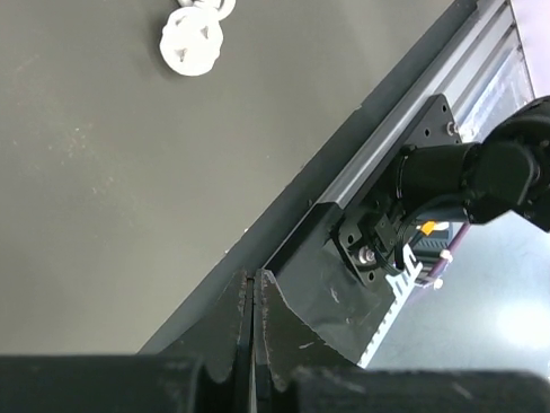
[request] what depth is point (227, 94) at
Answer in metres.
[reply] 0.271 metres.
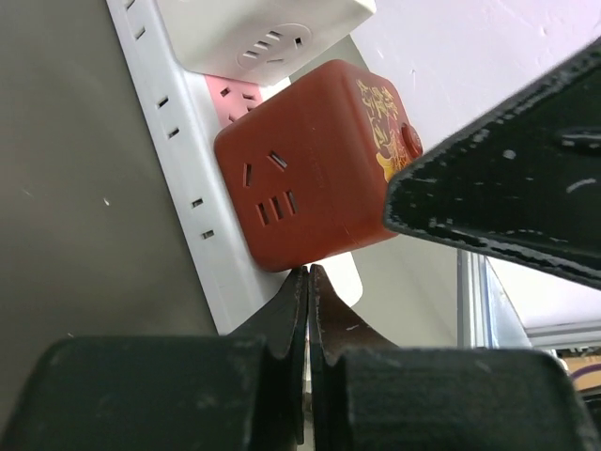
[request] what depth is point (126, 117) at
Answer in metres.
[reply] 0.147 metres.
